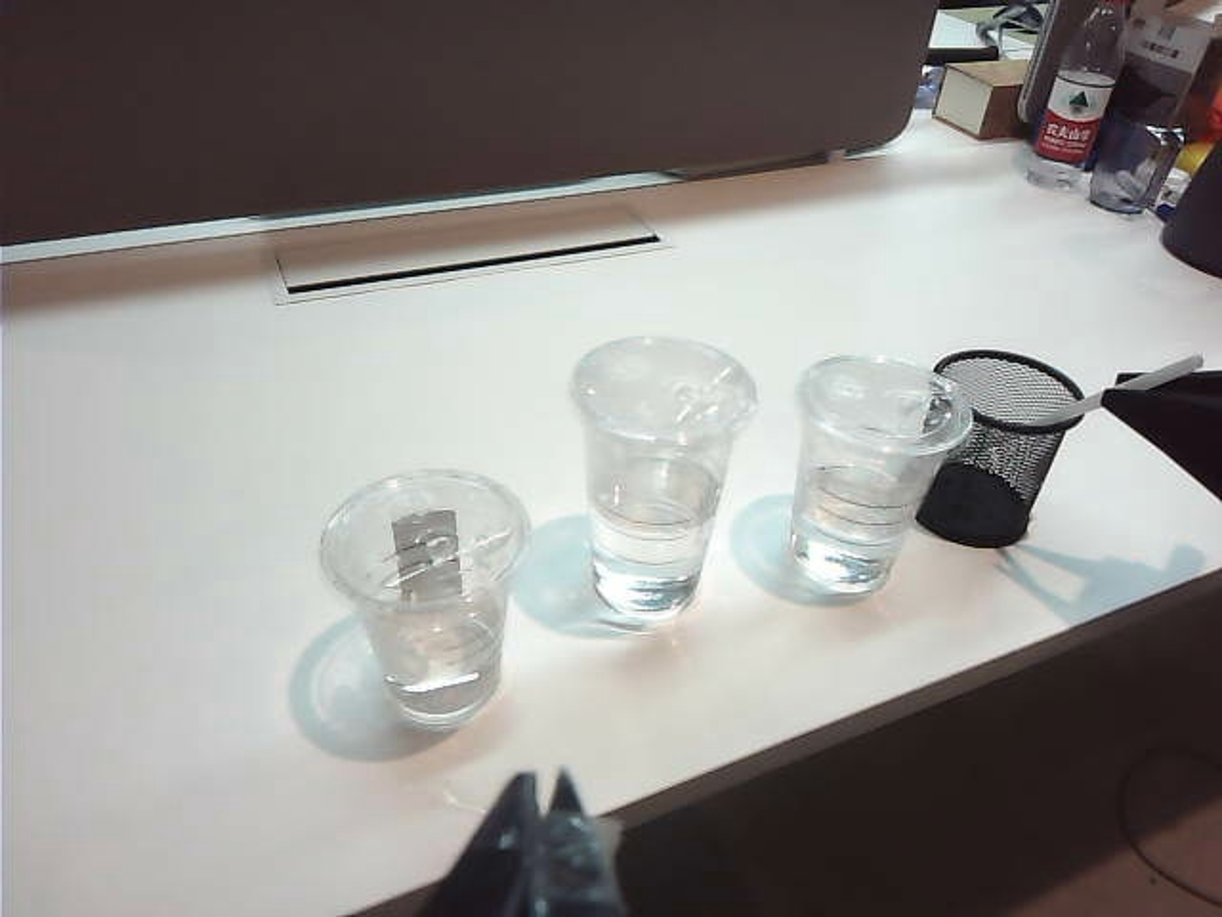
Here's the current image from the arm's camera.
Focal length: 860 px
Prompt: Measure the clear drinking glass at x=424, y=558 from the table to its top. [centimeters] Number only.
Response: 10.9

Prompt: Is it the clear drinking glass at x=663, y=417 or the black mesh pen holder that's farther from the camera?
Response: black mesh pen holder

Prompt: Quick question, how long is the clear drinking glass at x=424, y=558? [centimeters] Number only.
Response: 12.1

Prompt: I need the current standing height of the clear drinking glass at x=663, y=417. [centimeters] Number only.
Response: 14.9

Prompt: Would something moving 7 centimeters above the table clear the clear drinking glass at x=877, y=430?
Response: Nope

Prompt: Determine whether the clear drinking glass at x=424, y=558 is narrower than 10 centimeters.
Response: Yep

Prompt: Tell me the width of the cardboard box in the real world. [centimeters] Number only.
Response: 11.3

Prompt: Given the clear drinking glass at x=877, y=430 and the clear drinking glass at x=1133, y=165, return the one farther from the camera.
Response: clear drinking glass at x=1133, y=165

